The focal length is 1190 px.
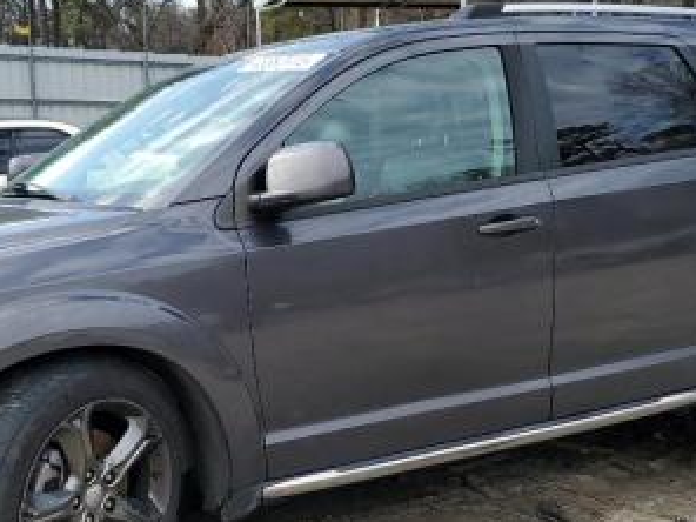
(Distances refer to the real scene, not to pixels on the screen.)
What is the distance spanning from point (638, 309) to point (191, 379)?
1.78 meters

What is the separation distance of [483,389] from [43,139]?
8368mm

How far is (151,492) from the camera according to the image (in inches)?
135

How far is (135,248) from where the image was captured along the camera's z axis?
3386 mm

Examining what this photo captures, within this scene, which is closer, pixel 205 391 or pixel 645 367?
pixel 205 391

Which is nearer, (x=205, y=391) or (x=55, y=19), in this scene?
(x=205, y=391)

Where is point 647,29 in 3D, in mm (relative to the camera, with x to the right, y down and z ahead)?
(1132, -874, 4695)

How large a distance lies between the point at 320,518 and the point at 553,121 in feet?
5.36

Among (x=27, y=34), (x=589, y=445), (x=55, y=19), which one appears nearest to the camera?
(x=589, y=445)

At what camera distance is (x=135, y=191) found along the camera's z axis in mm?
3715

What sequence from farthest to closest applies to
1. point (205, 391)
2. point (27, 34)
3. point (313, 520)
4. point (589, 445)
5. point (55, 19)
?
point (55, 19) > point (27, 34) > point (589, 445) > point (313, 520) > point (205, 391)

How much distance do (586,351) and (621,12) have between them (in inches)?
52.6

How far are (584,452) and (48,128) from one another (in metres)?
7.94

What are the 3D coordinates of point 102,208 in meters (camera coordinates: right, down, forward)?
(-0.76, -0.16, 3.63)

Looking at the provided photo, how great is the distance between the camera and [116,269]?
3327 mm

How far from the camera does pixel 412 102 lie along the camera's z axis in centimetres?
400

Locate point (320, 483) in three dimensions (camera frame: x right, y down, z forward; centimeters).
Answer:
(-8, 69, 363)

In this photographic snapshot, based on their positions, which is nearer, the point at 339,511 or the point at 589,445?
the point at 339,511

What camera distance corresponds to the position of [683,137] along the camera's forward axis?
460 cm

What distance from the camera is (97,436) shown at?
3.33 meters

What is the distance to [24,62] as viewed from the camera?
28.2 m

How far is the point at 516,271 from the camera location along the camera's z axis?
13.2 ft

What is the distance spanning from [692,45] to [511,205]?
125 cm
